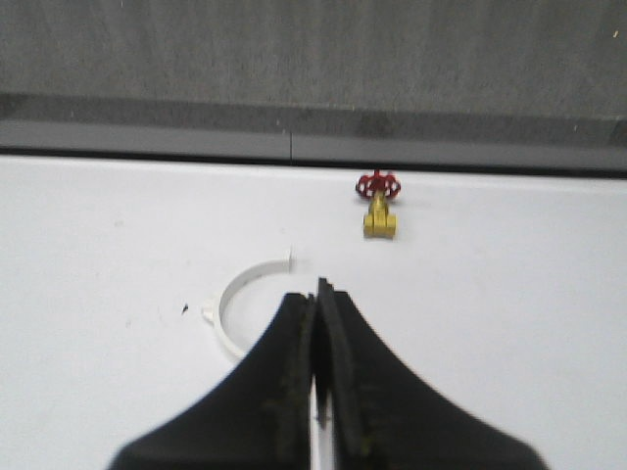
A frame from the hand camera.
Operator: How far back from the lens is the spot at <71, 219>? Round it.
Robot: It's roughly 21 inches from the lens.
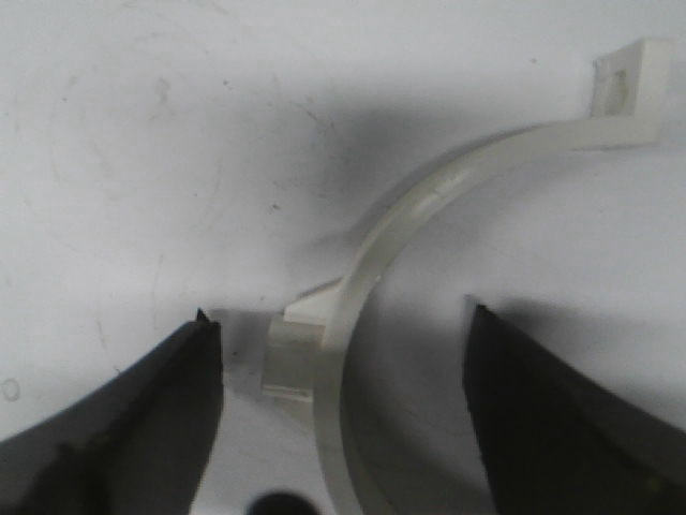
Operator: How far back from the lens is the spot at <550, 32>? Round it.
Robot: It's roughly 5 inches from the lens.
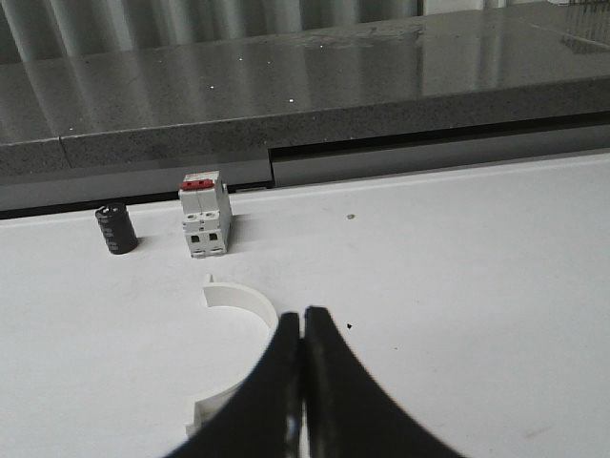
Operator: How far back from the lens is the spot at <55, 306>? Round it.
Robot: It's roughly 17 inches from the lens.
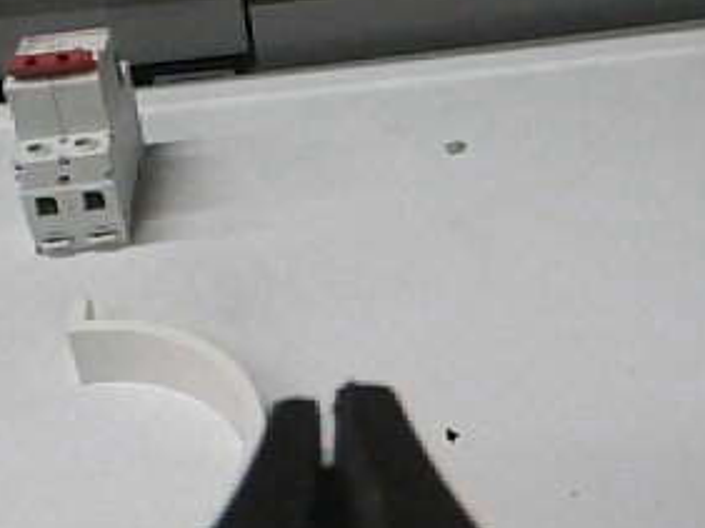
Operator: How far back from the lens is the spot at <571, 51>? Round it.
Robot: It's roughly 22 inches from the lens.
